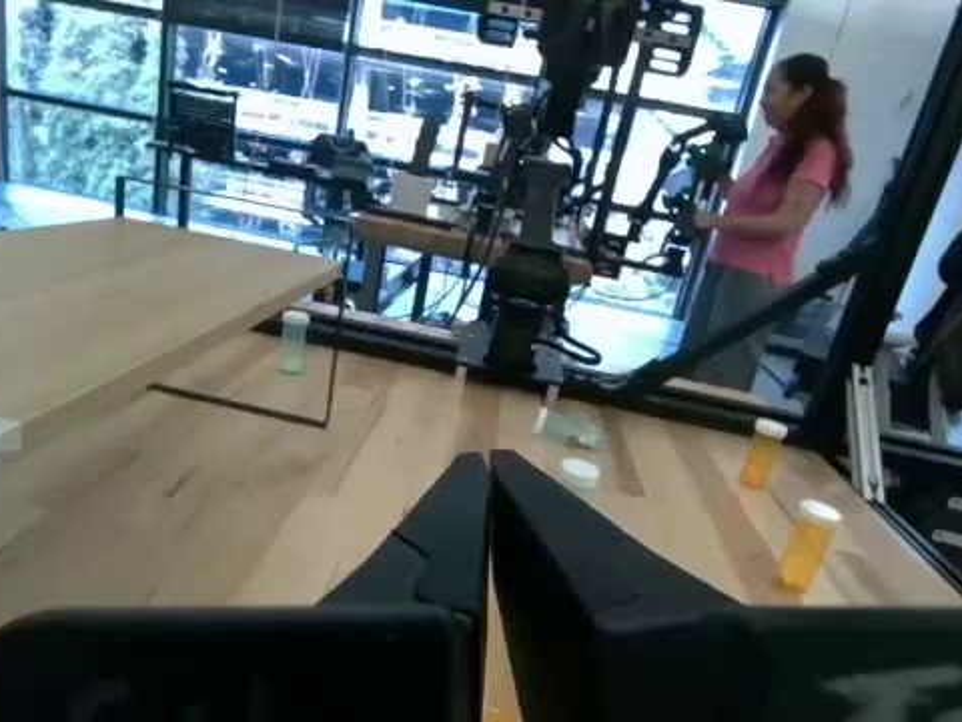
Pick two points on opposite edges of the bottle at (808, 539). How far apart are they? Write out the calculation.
True span ≈ 6.6 cm
Opposite edges: (788, 587), (824, 504)
Span in the image = √((824 - 788)² + (587 - 504)²) = 90 px
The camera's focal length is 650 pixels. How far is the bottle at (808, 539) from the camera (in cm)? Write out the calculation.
Distance = focal length × true span / span in the image = 650 × 6.6 / 90 = 47.7 cm
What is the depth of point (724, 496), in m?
0.586
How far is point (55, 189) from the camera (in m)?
4.226
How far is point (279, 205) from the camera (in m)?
4.033
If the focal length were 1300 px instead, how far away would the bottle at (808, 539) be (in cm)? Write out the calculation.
Distance = focal length × true span / span in the image = 1300 × 6.6 / 90 = 95.3 cm
